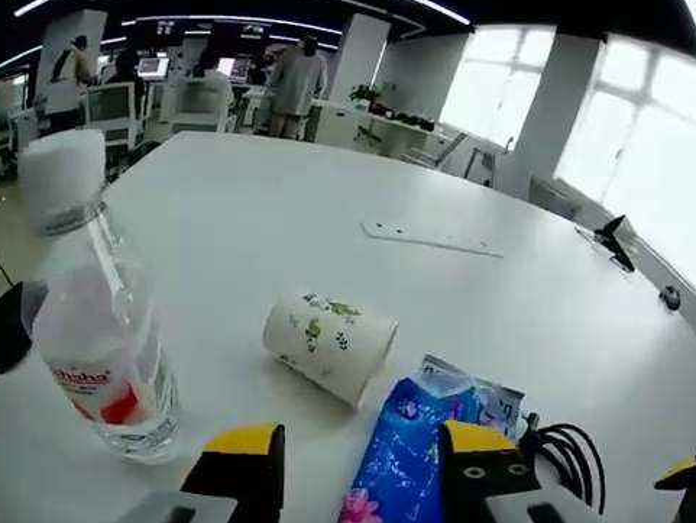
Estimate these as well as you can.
Relative to the camera, the surface at 196,397 sits at a depth of 7.1 inches.
Relative to the camera, the surface at 103,297 sits at a depth of 2.9 inches.
Relative to the camera, the surface at 355,510 sits at a depth of 4.7 inches.
Relative to the camera, the surface at 528,57 sits at a depth of 105.3 inches.
Relative to the camera, the surface at 339,409 sits at a depth of 8.0 inches.
Relative to the camera, the surface at 469,222 sits at a depth of 25.5 inches.
Between the surface at 469,222 and the surface at 196,397, the distance is 24.8 inches.
